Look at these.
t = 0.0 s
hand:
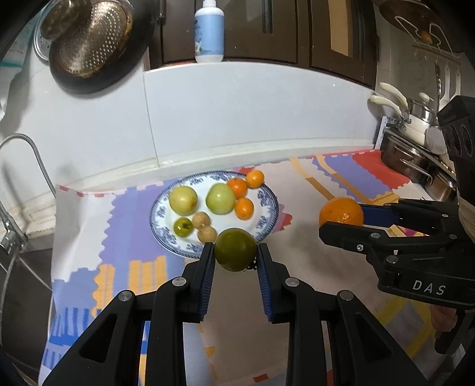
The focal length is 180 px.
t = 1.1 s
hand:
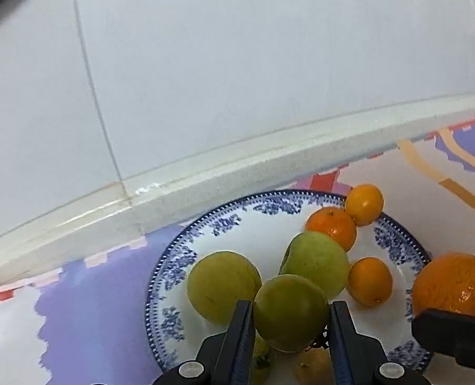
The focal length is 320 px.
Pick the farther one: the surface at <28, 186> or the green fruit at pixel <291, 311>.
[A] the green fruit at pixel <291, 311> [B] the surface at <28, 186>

[B]

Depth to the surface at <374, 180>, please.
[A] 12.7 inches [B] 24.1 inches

[A]

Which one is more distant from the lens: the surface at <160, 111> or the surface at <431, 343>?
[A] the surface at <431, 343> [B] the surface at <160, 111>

[B]

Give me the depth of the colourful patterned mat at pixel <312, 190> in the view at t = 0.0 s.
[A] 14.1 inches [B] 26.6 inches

[A]

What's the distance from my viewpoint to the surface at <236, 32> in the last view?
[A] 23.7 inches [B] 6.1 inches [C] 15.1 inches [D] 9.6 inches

[D]

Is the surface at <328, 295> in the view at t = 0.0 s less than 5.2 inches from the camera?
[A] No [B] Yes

[B]

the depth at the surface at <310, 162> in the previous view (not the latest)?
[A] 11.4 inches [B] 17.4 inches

[B]

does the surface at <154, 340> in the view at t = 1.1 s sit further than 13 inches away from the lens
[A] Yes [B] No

[B]

